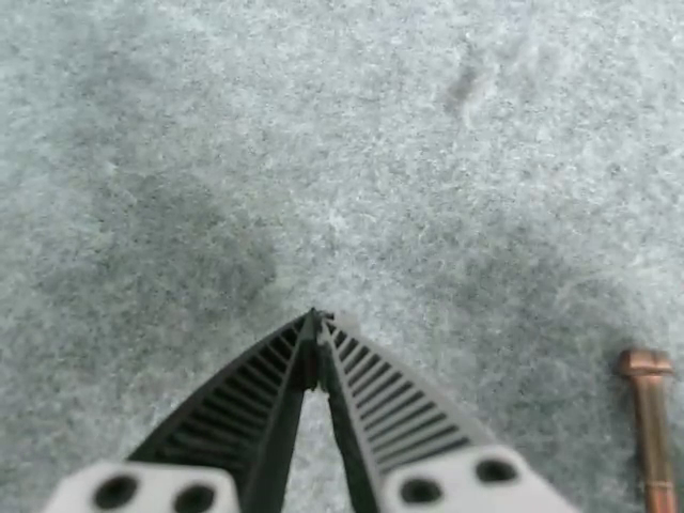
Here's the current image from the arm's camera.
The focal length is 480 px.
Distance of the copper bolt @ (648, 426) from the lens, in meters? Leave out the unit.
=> 0.17
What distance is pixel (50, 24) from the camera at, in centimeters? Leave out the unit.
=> 21
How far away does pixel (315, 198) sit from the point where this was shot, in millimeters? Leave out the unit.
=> 192
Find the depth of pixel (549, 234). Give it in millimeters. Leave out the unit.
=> 198
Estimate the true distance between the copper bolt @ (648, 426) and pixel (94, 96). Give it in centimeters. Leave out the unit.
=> 24
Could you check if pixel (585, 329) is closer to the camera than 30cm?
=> Yes
